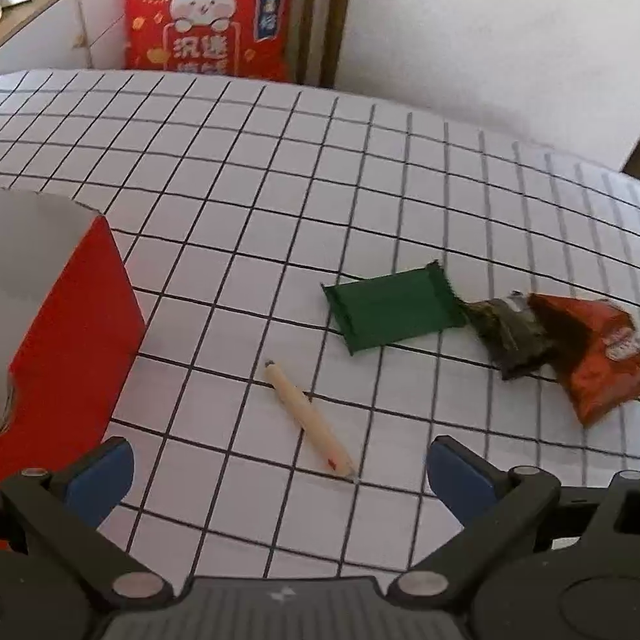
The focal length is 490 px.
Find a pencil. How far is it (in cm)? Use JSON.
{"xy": [309, 418], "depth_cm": 27.2}
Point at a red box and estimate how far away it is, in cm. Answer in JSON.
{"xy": [72, 335], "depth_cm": 21.4}
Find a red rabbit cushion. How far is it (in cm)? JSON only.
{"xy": [208, 7], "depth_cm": 78.4}
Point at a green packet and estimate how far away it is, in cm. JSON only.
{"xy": [394, 312], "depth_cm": 31.1}
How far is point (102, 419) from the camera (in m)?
0.263
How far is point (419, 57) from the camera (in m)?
0.950
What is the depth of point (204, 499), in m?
0.253
